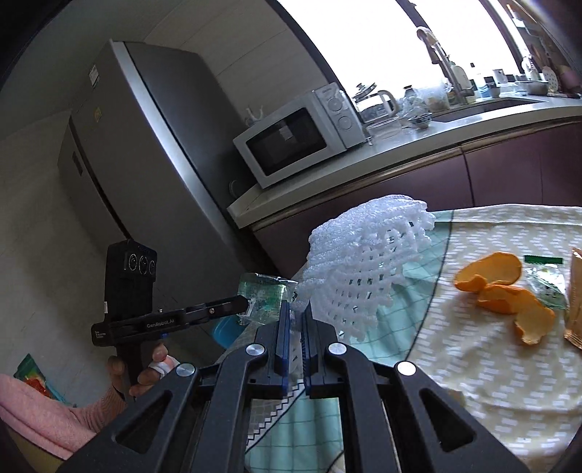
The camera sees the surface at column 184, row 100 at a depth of 68.0 centimetres.
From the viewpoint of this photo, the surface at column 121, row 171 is 63.0 centimetres away.
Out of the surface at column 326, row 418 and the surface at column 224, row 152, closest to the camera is the surface at column 326, row 418.
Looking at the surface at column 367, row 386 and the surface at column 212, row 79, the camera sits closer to the surface at column 367, row 386.
